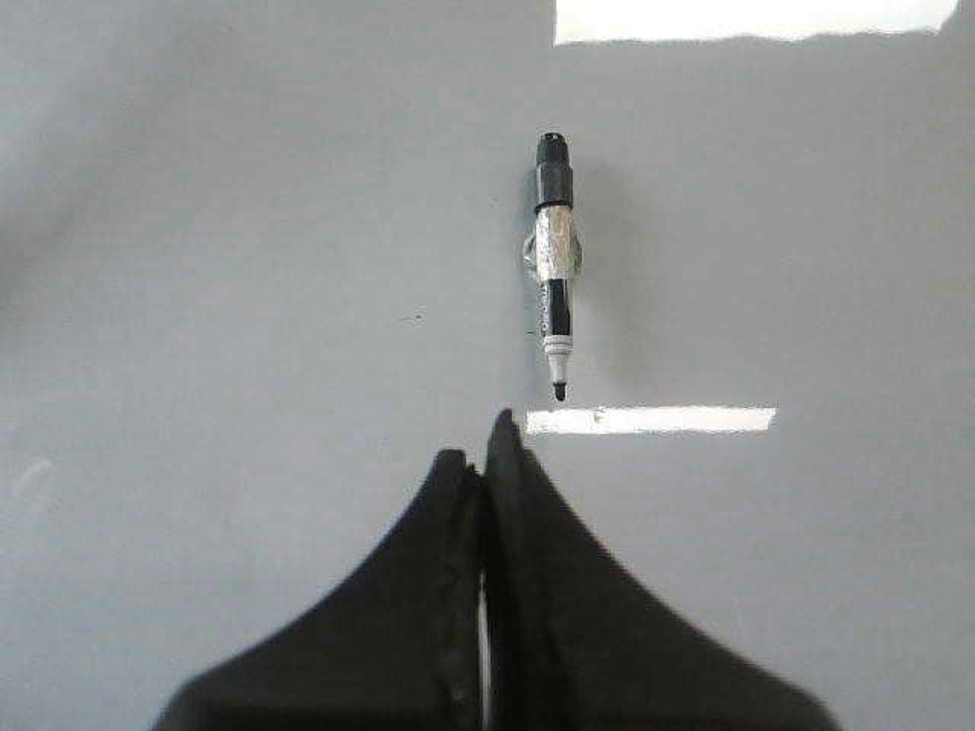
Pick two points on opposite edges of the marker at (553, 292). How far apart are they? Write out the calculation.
Real span ≈ 12.6 cm
Opposite edges: (553, 133), (553, 383)
Span in the image = 383 - 133 = 250 px
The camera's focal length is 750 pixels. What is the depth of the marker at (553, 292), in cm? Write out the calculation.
Depth = focal length × real span / span in the image = 750 × 12.6 / 250 = 37.8 cm
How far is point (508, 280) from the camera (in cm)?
38.3
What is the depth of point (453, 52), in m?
0.41
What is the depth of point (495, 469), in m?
0.12
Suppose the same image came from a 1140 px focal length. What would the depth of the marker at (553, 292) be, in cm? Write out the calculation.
Depth = focal length × real span / span in the image = 1140 × 12.6 / 250 = 57.5 cm
